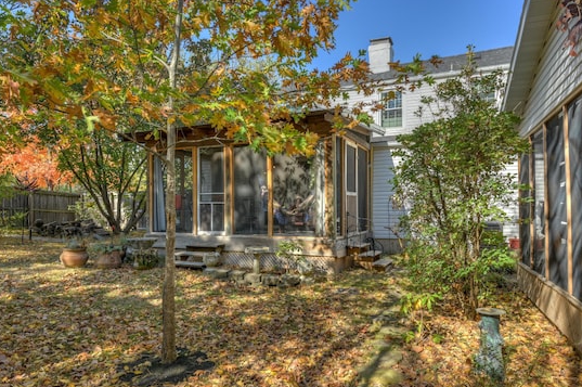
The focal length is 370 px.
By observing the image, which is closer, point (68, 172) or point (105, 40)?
point (105, 40)

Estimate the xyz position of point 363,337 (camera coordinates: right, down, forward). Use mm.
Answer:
(862, 1708, 4452)

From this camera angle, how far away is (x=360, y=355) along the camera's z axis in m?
3.94

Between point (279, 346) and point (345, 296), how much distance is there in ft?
7.74

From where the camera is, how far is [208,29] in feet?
15.0

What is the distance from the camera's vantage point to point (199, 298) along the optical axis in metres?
6.30

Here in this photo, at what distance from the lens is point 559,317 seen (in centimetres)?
438

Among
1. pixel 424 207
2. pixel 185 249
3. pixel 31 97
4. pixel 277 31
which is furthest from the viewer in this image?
pixel 185 249

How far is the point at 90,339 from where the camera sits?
176 inches

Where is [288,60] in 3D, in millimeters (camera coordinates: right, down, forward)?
(-29, -1724, 4722)

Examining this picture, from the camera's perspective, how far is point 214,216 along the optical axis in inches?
367

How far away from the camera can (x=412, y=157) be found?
17.0ft

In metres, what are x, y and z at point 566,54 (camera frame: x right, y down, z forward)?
(3.20, -1.62, 4.28)

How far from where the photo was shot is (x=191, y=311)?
18.3ft

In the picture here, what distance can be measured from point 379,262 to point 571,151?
199 inches

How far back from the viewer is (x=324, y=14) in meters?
4.19

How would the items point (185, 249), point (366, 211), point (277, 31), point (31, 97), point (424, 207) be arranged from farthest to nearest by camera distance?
1. point (366, 211)
2. point (185, 249)
3. point (424, 207)
4. point (277, 31)
5. point (31, 97)

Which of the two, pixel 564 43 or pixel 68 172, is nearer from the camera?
pixel 564 43

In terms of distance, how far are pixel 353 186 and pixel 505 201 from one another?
496 centimetres

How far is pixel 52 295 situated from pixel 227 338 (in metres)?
3.78

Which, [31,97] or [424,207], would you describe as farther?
[424,207]

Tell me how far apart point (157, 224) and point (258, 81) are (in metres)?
7.31

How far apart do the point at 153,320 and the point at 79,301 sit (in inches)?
69.1
